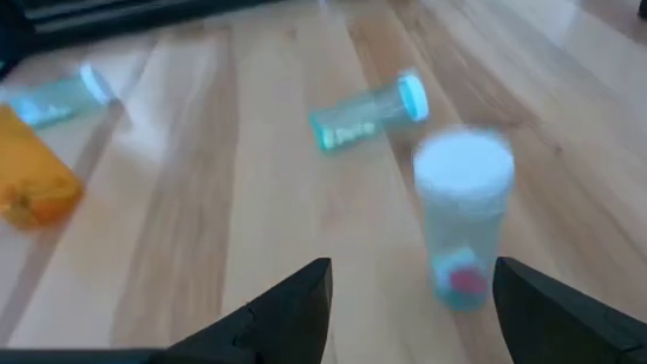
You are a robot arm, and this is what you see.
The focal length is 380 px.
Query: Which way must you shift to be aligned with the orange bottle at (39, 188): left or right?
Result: left
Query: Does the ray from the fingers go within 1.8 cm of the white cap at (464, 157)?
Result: no
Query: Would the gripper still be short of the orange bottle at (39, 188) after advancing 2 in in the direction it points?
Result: yes
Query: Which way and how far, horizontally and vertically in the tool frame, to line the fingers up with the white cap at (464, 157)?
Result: 0.5 in right; 1.2 in up
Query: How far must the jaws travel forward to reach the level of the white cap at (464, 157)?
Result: 0.4 in
